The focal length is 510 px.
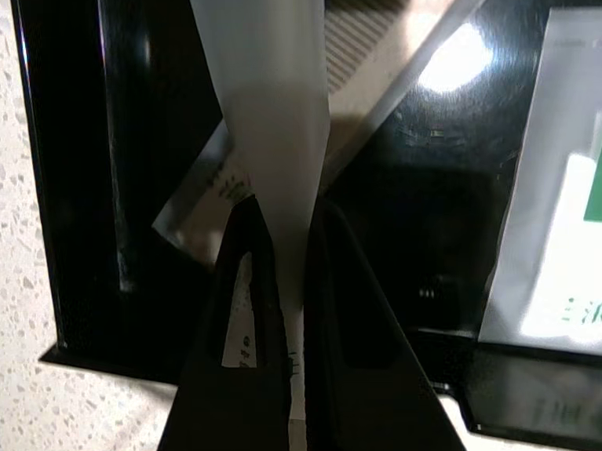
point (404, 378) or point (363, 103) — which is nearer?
point (404, 378)

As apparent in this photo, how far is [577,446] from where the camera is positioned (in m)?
0.14

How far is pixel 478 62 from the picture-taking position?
0.15 metres

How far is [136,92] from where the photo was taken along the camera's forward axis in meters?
0.16

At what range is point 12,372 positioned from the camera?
21.8 centimetres

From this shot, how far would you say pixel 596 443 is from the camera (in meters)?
0.14

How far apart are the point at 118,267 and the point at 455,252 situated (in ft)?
0.38

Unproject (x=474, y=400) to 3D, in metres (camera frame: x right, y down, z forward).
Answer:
(0.048, 0.049, 0.147)

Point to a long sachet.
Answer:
(261, 80)

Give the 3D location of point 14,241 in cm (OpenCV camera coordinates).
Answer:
(-11.8, 0.6, 19.7)

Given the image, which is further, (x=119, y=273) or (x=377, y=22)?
(x=119, y=273)

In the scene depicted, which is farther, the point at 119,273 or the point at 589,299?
the point at 119,273

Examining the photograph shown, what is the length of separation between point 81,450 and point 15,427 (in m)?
0.04

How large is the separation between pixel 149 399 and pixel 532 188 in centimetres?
16.8

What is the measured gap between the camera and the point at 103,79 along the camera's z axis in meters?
0.16

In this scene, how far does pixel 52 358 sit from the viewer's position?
14.9 centimetres

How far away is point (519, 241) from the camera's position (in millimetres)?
160

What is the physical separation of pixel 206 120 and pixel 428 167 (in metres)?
0.07
